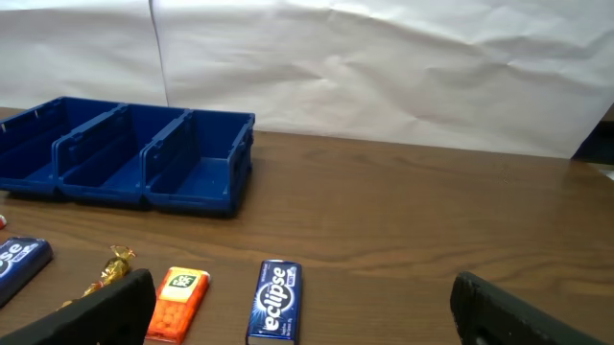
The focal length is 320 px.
Are my fingertips within 40 cm of the orange box @ (182, 290)?
a) No
b) Yes

b)

